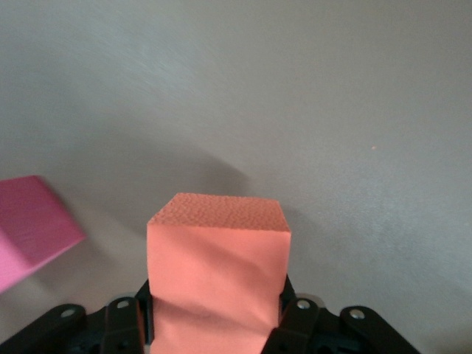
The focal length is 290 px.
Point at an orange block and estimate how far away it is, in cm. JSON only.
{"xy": [218, 248], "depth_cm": 11.4}
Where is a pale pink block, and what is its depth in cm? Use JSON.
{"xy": [38, 230], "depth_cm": 18.7}
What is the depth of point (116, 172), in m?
0.214
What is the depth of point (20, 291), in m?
0.231
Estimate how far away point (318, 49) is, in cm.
19.5
